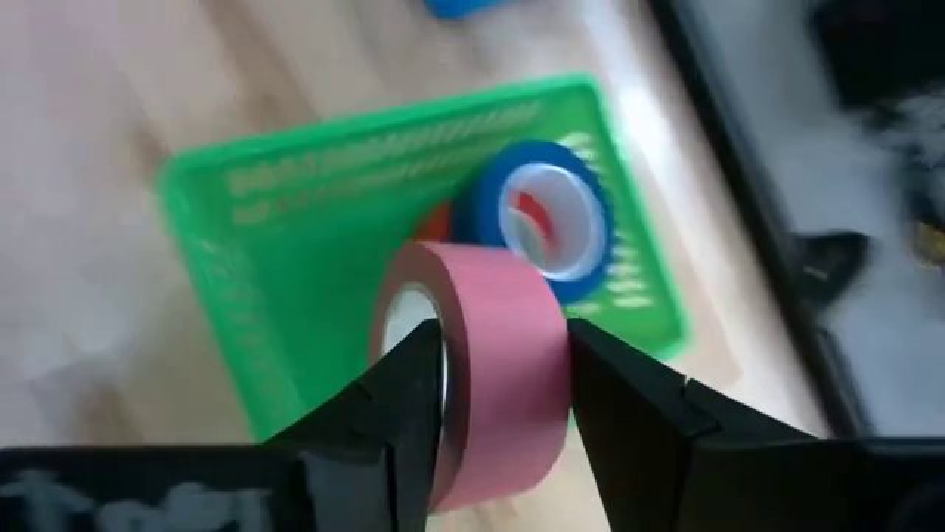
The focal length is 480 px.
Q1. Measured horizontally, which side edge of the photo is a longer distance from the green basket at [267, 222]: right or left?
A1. right

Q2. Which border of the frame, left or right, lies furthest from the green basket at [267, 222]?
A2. right

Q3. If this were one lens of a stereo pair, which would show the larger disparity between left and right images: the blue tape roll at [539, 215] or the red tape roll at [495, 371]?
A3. the red tape roll

